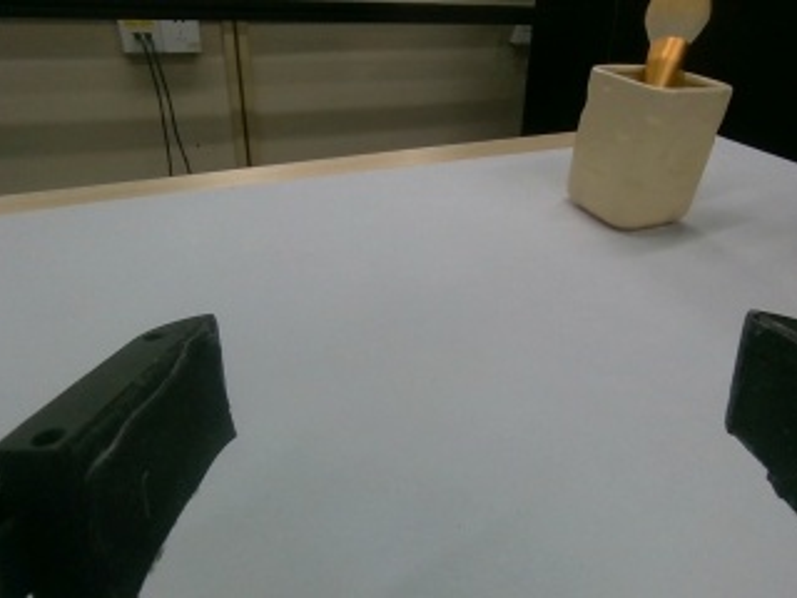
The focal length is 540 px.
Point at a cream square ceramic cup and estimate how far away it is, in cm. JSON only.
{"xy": [648, 125], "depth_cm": 37.5}
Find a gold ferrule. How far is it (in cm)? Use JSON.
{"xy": [666, 53], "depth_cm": 40.0}
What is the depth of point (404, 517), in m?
0.20
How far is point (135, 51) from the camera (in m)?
1.23
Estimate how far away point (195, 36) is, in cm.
127.9
